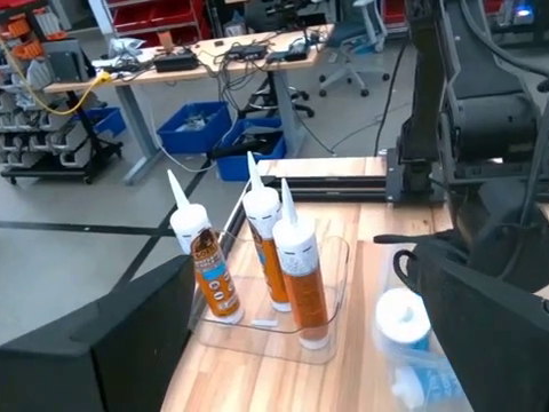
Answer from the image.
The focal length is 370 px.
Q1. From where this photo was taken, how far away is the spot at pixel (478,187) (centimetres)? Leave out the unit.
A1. 32.0

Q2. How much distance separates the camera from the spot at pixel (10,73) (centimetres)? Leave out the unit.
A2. 255.2

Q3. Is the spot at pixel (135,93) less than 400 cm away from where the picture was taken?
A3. Yes.

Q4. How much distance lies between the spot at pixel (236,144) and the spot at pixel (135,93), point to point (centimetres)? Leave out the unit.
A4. 98.0

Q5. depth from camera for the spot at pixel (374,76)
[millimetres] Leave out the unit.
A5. 3781

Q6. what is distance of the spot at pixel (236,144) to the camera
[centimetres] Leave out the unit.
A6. 267.1

